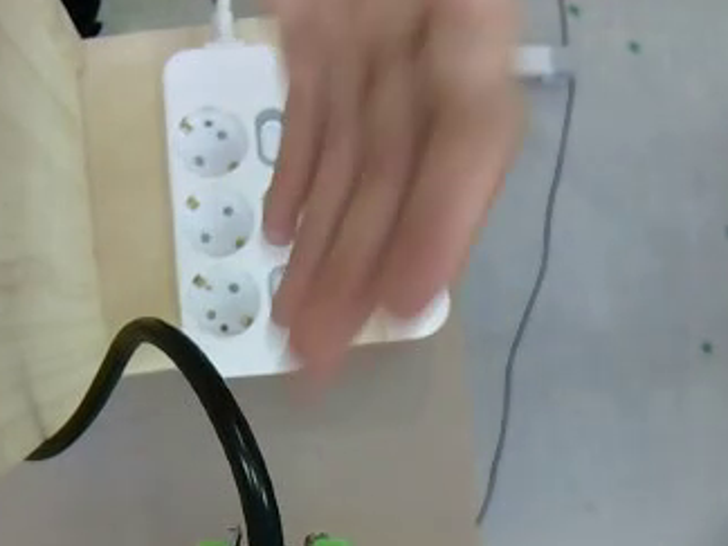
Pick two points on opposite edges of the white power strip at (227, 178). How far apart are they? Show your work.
Actual size ≈ 17.9 cm
Opposite edges: (222, 41), (235, 375)
Apparent size = √((235 - 222)² + (375 - 41)²) = 334 px
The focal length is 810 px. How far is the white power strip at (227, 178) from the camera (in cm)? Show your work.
Depth = focal length × actual size / apparent size = 810 × 17.9 / 334 = 43.4 cm
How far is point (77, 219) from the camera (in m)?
0.400
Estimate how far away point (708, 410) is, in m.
1.484
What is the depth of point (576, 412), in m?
1.472
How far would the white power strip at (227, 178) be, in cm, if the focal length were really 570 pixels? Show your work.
Depth = focal length × actual size / apparent size = 570 × 17.9 / 334 = 30.5 cm
